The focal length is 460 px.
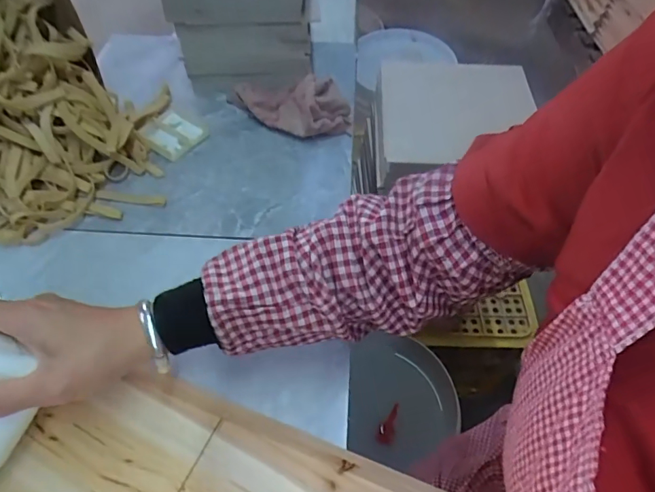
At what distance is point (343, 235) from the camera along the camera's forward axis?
0.341 m

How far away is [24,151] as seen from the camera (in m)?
0.523

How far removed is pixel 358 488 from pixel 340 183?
0.335 metres

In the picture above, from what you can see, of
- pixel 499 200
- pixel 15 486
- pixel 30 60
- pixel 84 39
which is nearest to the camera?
pixel 499 200

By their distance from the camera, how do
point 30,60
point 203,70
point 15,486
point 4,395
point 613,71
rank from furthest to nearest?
point 203,70
point 30,60
point 15,486
point 4,395
point 613,71

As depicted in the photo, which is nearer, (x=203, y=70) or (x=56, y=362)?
(x=56, y=362)

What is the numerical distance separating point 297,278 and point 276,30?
1.305 ft

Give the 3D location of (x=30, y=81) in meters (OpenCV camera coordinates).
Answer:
(-0.336, -0.186, 0.515)

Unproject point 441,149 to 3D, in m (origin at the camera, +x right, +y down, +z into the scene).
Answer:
(0.137, -0.116, 0.547)

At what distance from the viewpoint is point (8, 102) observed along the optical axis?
510 mm

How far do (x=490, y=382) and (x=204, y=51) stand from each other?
2.884 ft

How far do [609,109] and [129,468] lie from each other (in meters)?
0.395

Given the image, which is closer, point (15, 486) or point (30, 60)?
point (15, 486)

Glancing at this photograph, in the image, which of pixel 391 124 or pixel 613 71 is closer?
pixel 613 71

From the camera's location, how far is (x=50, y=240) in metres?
0.494

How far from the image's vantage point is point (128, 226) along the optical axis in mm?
515

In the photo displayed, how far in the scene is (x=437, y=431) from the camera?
0.754m

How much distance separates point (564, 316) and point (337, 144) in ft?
1.380

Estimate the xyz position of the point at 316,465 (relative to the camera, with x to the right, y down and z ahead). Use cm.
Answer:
(-0.9, 17.1, 35.6)

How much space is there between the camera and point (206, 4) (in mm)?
562

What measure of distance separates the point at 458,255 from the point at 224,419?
0.233 meters

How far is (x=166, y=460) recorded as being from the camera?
358mm

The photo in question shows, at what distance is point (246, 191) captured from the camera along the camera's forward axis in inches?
21.56
